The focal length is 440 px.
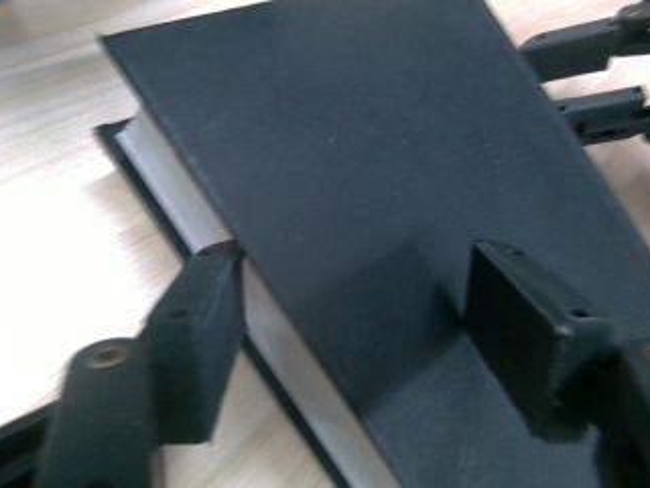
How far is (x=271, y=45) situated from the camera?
0.100m

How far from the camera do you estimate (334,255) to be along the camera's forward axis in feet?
0.299

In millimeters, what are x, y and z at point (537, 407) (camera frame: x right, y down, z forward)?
(35, 27, 73)

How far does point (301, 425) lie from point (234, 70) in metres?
0.089

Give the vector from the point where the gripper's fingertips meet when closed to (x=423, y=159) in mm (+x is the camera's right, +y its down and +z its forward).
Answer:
(21, -31, 16)

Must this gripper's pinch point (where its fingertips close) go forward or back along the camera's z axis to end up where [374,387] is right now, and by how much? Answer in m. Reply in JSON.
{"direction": "back", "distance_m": 0.024}

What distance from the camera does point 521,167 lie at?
0.461ft

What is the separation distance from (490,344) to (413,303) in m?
0.017

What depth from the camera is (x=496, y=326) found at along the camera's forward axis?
3.38 inches

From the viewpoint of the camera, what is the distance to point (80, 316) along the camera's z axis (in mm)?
100

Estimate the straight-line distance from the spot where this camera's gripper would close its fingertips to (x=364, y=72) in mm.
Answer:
51

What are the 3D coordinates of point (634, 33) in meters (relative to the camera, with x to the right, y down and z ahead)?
(0.135, -0.092, 0.195)

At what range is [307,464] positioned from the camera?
115 millimetres

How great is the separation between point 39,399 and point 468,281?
96 millimetres

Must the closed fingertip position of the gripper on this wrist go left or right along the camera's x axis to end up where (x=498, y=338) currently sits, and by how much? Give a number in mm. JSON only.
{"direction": "right", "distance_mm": 26}

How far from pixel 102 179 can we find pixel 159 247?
0.023 meters

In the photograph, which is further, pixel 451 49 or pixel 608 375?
pixel 451 49

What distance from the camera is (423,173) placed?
12.7 centimetres

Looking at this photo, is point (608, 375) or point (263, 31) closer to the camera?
point (608, 375)

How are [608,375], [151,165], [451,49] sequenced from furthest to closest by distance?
[451,49] > [151,165] > [608,375]

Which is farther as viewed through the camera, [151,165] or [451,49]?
[451,49]

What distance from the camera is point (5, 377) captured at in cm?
8.9

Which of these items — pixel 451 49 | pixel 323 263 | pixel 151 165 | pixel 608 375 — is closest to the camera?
pixel 608 375

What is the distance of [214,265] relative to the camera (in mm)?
79

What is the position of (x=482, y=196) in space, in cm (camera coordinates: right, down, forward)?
(4.4, -1.3, 12.3)

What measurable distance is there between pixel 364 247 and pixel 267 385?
4.8 centimetres

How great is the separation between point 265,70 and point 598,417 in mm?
90
